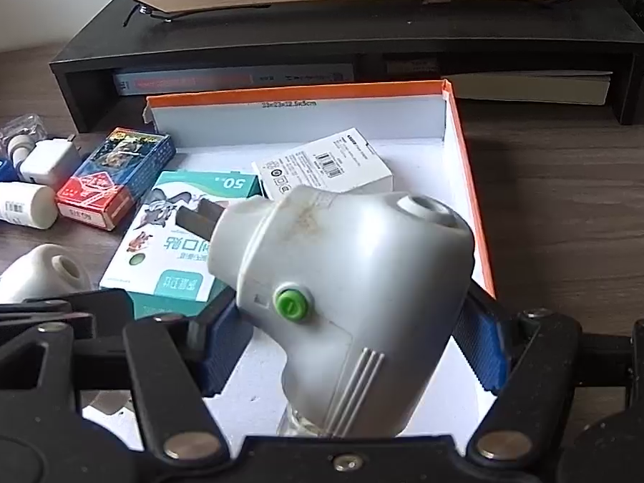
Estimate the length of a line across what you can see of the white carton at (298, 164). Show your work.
Physical size: about 8.2 cm
Opposite edges: (254, 168), (380, 158)
Size in the image = sqrt((380 - 254)^2 + (168 - 158)^2) = 126 px
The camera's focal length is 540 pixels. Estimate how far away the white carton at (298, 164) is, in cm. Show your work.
Depth = focal length * physical size / size in the image = 540 * 8.2 / 126 = 35.1 cm
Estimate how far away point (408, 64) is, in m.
0.433
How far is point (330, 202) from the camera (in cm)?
11.9
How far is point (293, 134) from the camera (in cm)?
40.0
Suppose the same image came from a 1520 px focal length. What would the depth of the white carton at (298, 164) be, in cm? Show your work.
Depth = focal length * physical size / size in the image = 1520 * 8.2 / 126 = 98.9 cm
